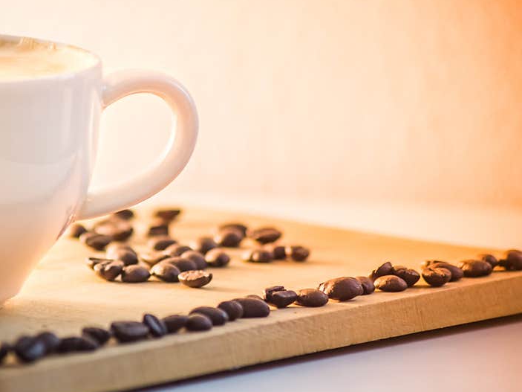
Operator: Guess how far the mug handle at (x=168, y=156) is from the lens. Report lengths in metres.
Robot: 0.431 m, roughly.
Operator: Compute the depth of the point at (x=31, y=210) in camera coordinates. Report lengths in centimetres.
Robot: 39.2 cm, roughly.
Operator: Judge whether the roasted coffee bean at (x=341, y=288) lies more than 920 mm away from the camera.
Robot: No
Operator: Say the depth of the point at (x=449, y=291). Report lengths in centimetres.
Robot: Estimated at 43.8 cm.
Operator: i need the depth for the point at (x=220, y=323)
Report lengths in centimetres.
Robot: The camera is 39.6 cm from the point at (x=220, y=323).
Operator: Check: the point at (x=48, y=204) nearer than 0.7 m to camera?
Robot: Yes
